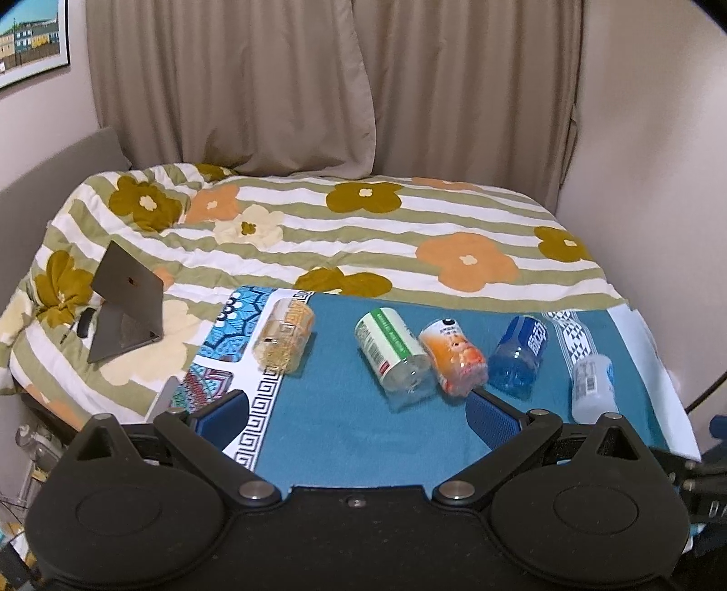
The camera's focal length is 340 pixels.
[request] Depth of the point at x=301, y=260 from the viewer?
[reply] 918 millimeters
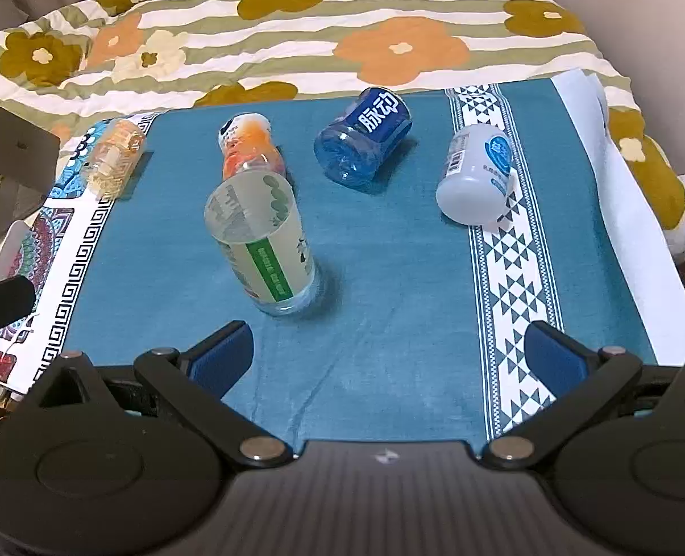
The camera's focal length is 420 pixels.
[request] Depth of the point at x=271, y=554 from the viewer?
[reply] 41 millimeters
